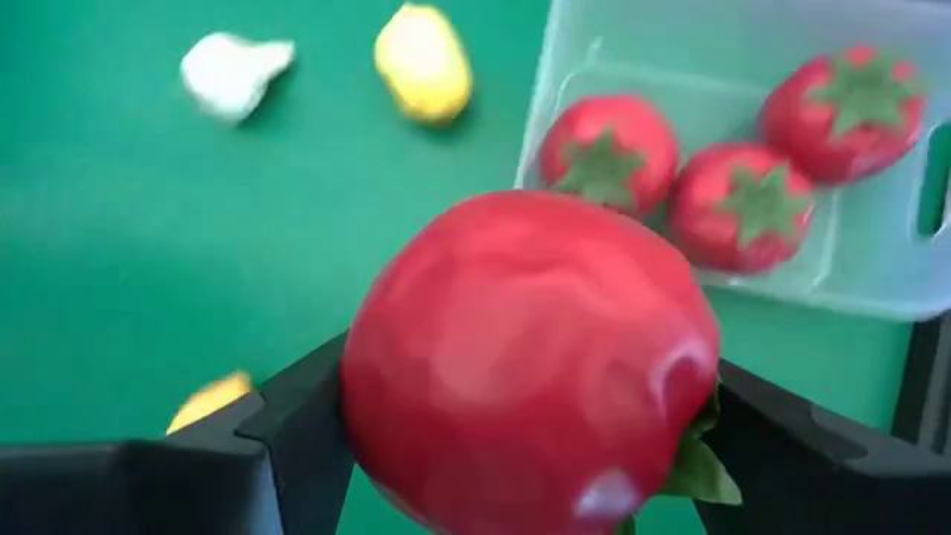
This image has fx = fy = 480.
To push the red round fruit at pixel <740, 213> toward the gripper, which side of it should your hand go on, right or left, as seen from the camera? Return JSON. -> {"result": "right"}
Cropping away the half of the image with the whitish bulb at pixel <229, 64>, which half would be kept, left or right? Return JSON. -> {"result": "right"}
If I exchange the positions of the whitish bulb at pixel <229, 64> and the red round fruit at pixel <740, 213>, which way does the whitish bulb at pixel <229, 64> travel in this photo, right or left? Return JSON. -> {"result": "right"}
